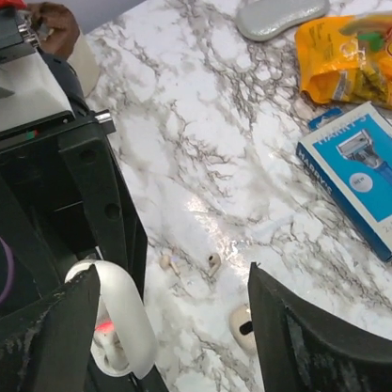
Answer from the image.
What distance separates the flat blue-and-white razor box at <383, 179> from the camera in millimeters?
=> 458 mm.
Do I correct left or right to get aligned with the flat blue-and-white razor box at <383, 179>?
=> Right.
